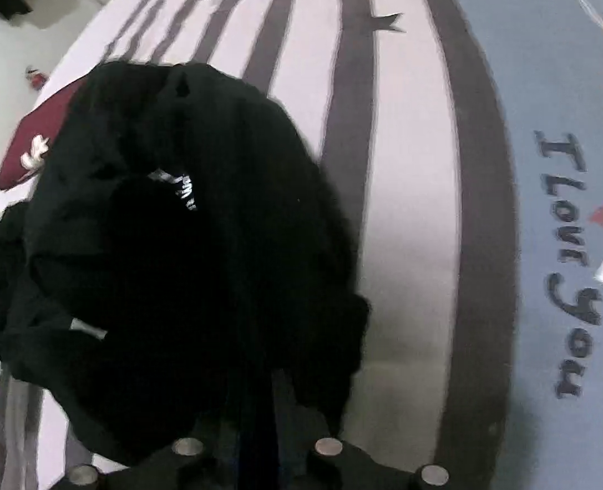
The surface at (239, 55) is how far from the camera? 0.361 m
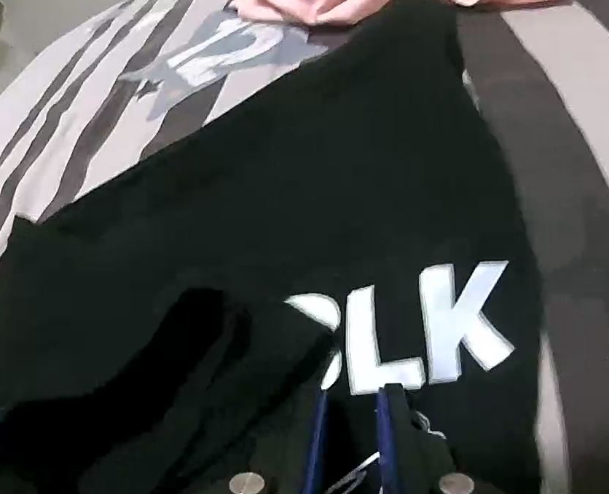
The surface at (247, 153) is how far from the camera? 0.193 m
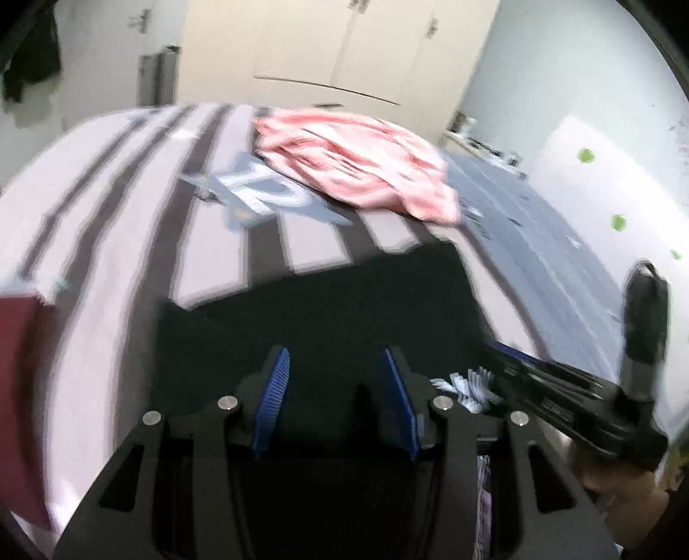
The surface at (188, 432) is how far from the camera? 0.062 m
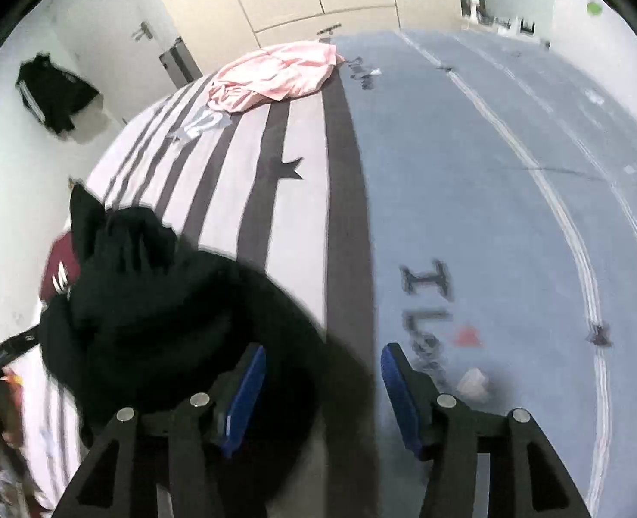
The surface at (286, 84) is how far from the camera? 0.435 m
